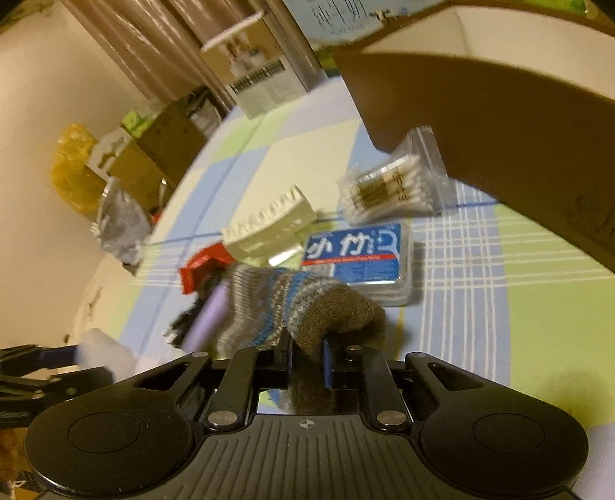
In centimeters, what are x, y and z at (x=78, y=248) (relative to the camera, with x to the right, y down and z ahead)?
(-132.2, -10.7, 128.5)

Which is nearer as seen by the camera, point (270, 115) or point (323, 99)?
point (323, 99)

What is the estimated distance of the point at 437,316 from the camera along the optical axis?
0.584ft

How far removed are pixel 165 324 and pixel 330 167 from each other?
0.876 feet

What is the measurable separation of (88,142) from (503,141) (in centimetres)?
168.5

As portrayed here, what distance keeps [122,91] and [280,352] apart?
7.017ft

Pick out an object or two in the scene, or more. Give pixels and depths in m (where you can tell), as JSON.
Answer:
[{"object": "knit sock", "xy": [292, 303]}, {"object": "brown box", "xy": [500, 127], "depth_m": 0.138}]

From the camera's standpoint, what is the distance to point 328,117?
0.389 metres

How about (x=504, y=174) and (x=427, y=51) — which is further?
(x=427, y=51)

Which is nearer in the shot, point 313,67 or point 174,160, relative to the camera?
point 313,67

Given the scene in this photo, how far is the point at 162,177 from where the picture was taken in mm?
1031

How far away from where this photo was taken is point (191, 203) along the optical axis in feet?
1.444

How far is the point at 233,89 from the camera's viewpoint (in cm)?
46.7

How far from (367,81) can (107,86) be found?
6.548ft

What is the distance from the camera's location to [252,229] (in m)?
0.256

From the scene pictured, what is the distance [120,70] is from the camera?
126.1 cm

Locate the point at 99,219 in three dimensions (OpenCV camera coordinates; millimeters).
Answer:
(-818, -186, 911)

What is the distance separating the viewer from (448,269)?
0.192m
